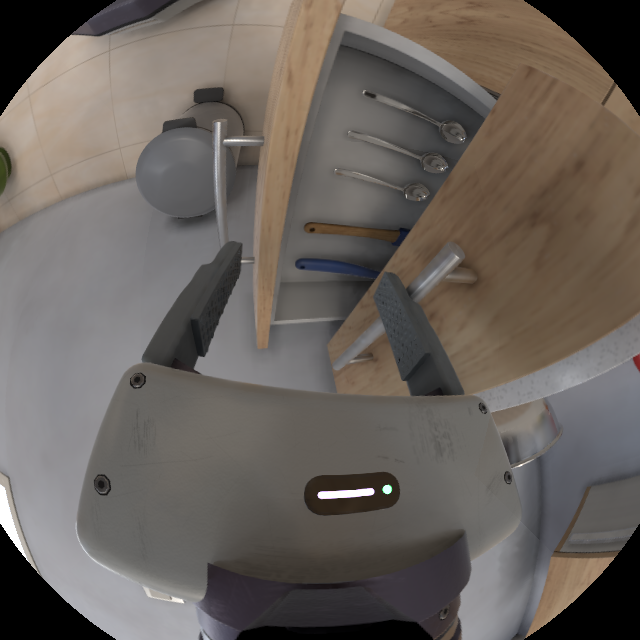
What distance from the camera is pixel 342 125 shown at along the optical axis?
0.171 meters

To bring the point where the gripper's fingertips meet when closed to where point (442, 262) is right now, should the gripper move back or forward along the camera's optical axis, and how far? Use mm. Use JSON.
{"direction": "back", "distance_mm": 42}

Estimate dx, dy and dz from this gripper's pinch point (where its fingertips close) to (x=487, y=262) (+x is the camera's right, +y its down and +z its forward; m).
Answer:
(0.108, -0.003, -0.031)

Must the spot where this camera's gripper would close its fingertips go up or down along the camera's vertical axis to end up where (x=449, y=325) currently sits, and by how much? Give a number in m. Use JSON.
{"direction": "down", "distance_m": 0.037}

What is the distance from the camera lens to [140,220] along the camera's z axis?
1.554 ft

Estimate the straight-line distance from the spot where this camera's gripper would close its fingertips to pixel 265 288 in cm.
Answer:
9.8

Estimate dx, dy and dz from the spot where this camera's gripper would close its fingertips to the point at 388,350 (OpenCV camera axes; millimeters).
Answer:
(76, 64, 86)

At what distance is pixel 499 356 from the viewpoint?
0.107m

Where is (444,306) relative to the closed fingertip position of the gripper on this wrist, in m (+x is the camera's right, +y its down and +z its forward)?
(0.097, 0.023, 0.010)

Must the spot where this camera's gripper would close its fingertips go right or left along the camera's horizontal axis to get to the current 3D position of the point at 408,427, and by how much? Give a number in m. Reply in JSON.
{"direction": "right", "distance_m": 0.025}

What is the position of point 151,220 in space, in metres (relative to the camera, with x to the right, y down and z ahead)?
(-0.479, -0.283, 0.482)

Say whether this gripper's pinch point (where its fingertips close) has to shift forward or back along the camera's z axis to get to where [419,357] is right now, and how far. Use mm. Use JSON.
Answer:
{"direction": "back", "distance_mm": 49}

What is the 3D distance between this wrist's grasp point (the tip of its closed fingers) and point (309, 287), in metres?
0.273

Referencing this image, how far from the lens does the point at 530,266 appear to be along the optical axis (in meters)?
0.083

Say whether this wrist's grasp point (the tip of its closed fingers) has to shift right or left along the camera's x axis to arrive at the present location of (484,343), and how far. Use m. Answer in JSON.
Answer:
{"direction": "right", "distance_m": 0.109}

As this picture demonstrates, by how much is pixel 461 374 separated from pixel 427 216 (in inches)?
4.87

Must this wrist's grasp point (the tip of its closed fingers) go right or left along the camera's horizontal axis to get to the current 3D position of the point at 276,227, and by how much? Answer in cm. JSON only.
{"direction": "left", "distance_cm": 2.8}

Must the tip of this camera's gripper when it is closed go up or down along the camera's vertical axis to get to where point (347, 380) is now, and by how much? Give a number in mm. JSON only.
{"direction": "down", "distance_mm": 124}

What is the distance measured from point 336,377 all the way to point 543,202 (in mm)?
362

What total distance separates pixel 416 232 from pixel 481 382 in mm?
128
